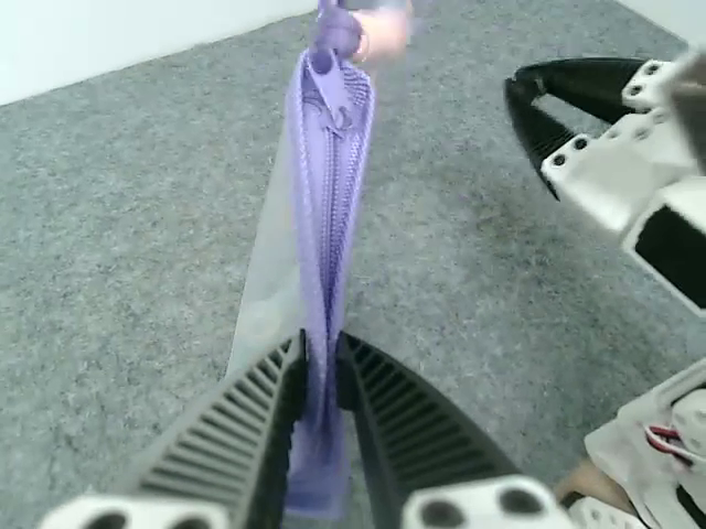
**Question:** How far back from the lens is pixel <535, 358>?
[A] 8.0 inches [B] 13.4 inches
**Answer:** B

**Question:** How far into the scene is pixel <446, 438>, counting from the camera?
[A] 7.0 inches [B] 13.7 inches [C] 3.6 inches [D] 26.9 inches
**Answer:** C

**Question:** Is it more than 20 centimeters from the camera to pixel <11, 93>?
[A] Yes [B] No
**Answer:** A

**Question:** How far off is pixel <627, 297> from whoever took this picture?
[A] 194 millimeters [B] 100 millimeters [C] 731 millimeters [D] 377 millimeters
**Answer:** D

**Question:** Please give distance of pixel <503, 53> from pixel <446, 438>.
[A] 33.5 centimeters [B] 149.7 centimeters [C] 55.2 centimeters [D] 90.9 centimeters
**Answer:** C

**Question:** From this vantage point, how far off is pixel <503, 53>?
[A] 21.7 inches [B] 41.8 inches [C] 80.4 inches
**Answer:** A

